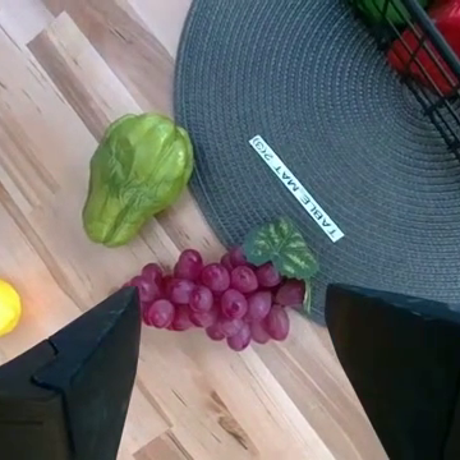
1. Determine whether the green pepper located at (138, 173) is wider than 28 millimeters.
yep
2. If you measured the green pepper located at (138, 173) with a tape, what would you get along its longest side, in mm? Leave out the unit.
101
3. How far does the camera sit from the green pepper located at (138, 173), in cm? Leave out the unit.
26.8
